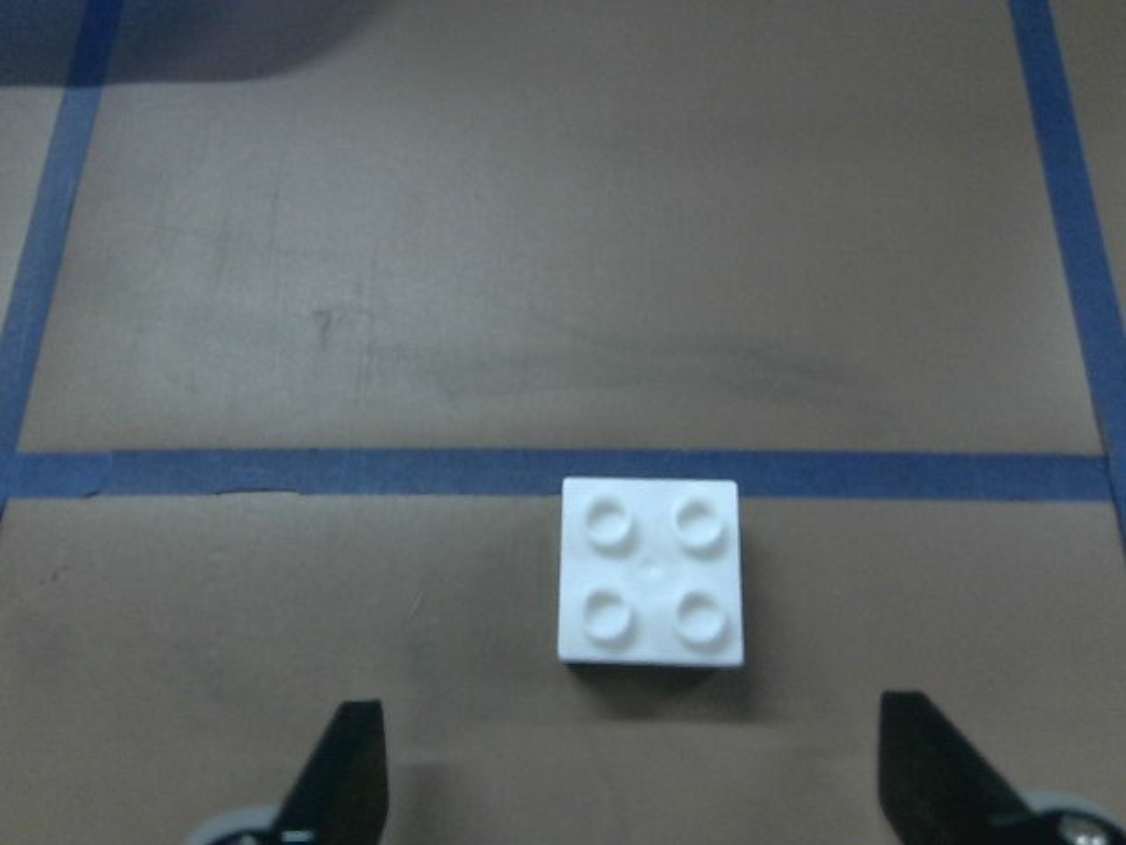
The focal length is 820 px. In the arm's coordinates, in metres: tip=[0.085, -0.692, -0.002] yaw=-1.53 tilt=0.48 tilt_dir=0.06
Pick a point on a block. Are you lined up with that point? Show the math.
Block: at (651, 594)
Where the gripper would land: (626, 717)
Offset right in the image: about 0.004 m
Offset up in the image: about 0.020 m
Image right, in the arm's axes = (cos(yaw), sin(yaw)) = (cos(-1.53), sin(-1.53)) = (0.041, -0.999)
Image up, in the arm's axes = (-sin(yaw), cos(yaw)) = (0.999, 0.041)
Move = offset right * image right + offset up * image up = 0.004 * (0.041, -0.999) + 0.020 * (0.999, 0.041) = (0.020, -0.003) m
New position = tip + move = (0.085, -0.692) + (0.020, -0.003) = (0.105, -0.695) m
Length of the move = sqrt(0.020^2 + (-0.003)^2) = 0.02022 m
Lined up (within 0.02 m)? 0.02022 >= 0.02, so no
